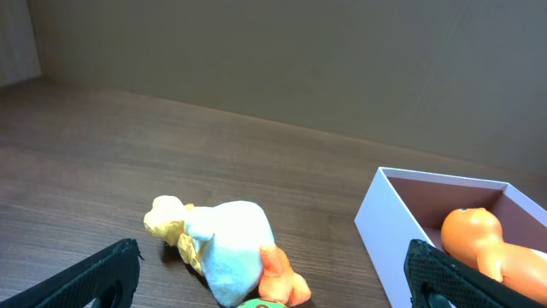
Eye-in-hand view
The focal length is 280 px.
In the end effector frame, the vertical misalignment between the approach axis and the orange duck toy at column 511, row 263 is 0.153 metres down.
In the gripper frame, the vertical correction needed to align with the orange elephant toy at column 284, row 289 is 0.139 metres down.
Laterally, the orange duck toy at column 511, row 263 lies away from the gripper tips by 0.245 metres right.
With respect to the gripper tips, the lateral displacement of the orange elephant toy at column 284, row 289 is 0.009 metres right.
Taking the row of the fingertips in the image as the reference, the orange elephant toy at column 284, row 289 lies below it.
